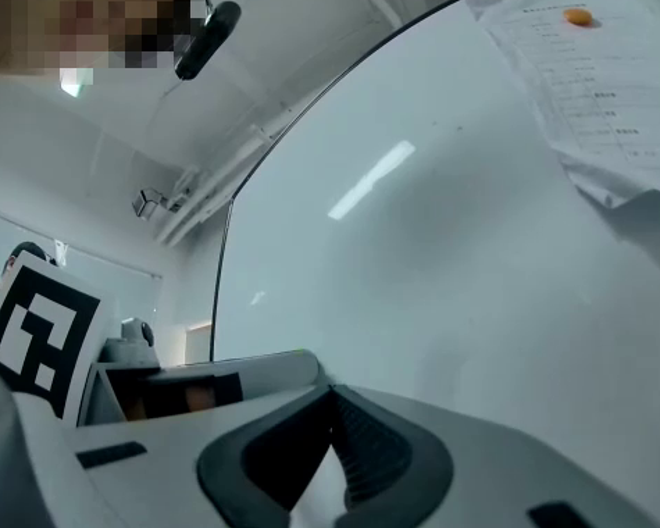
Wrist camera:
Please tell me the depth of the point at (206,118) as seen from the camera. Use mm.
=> 1805
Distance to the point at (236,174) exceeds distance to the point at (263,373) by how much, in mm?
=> 1580
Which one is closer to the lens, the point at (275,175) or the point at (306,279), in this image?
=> point at (306,279)
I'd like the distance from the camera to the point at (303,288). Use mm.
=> 194
